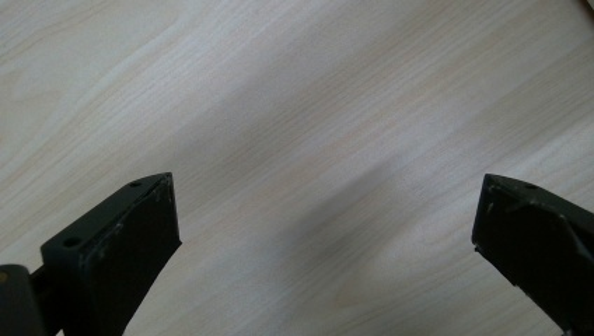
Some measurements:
Q: i need the depth for the spot at 481,28
A: 5.6 in
Q: Please compute the straight-line distance between the spot at 119,258 and the spot at 220,128.
A: 3.7 in
Q: What distance separates the spot at 70,48 from the camera?
A: 6.1 in
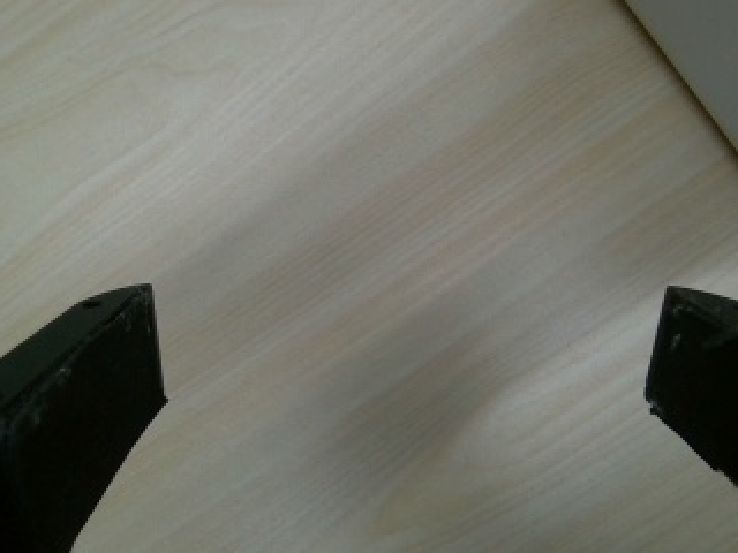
Q: i need the depth for the spot at 568,524
A: 6.6 in
Q: Please compute the straight-line distance between the spot at 241,178 and the spot at 713,402.
A: 6.0 in
Q: What distance separates the spot at 241,178 from the camera?
A: 7.1 in
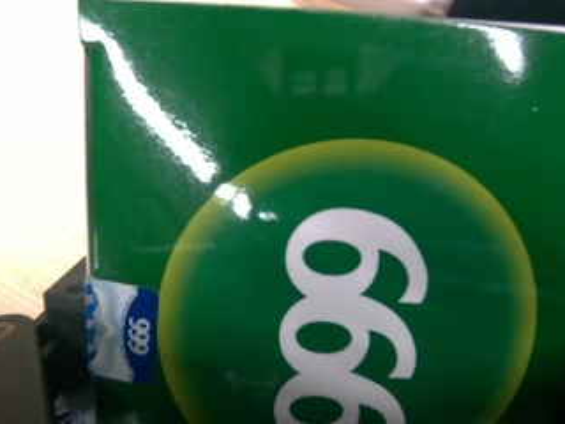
Q: i need the depth for the spot at 405,230
A: 1.9 in
Q: Please compute the straight-line distance between the spot at 124,281 and the spot at 493,66.
A: 2.1 in
Q: What distance separates the spot at 55,129 from the camera?
A: 5.7 in
